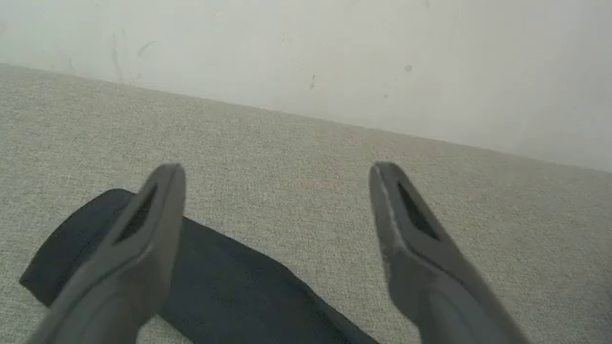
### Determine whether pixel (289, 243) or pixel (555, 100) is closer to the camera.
pixel (289, 243)

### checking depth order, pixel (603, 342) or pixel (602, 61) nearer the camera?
Pixel (603, 342) is the nearer one.

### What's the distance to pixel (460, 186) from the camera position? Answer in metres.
Depth: 0.440 m.

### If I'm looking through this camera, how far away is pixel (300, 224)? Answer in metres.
0.331 m.

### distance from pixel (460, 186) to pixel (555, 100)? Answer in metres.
About 0.354 m.

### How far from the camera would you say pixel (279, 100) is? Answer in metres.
About 0.650 m from the camera.

